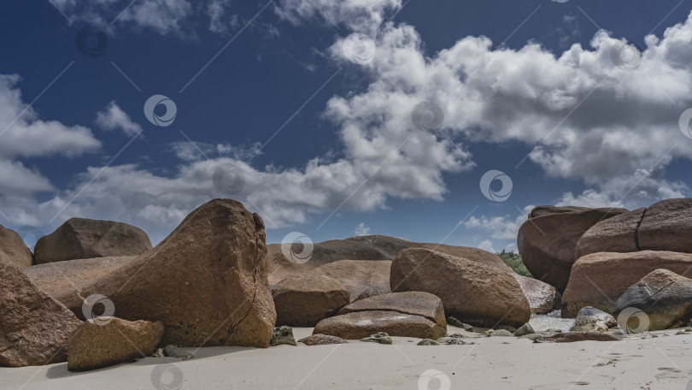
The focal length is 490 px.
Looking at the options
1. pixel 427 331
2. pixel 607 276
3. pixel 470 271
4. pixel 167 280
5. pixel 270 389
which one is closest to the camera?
pixel 270 389

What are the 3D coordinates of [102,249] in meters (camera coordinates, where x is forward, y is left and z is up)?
(14.39, 7.13, -1.58)

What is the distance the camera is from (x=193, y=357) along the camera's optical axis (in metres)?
4.66

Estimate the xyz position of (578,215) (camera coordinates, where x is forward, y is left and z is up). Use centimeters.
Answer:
(1526, -721, -62)

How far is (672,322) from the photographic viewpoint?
297 inches

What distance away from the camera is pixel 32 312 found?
15.7 ft

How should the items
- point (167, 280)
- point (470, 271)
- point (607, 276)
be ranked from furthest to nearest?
point (607, 276), point (470, 271), point (167, 280)

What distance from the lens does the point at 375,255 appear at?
15.9m

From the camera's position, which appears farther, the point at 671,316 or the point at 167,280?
the point at 671,316

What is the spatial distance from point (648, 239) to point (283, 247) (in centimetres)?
960

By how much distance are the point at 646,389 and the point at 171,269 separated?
4370 millimetres

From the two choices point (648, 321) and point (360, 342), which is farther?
point (648, 321)

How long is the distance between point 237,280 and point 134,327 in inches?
44.5

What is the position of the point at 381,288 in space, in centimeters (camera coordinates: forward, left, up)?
(1144, -82, -217)

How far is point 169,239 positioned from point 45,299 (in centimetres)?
135

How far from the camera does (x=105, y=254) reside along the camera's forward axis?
14352 millimetres

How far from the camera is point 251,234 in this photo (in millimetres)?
5691

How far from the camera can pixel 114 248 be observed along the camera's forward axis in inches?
574

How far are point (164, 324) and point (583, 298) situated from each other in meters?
9.11

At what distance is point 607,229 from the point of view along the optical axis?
1300cm

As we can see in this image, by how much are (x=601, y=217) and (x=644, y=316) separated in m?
7.72

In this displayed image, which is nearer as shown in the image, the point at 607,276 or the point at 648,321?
the point at 648,321

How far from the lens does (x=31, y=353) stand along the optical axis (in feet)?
14.7
